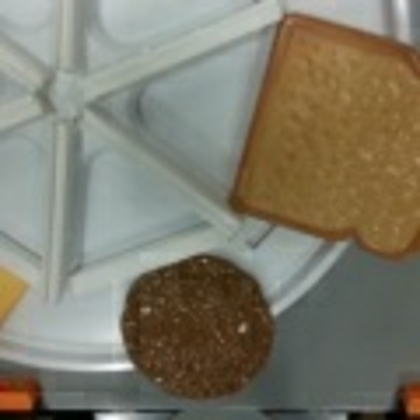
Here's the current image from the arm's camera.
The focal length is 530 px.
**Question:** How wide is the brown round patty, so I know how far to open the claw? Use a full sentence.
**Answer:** The brown round patty has a width of 0.072 m.

